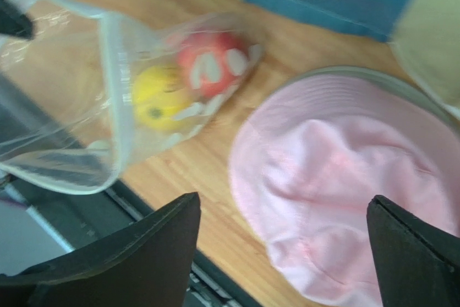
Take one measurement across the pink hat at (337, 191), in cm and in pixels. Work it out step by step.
Real size ≈ 20.5 cm
Endpoints: (269, 258), (423, 109)
Size in pixels = sqrt((423 - 269)^2 + (258 - 109)^2) = 214 px
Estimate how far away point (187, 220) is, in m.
0.13
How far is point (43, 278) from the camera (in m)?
0.06
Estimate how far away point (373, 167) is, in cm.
27.6
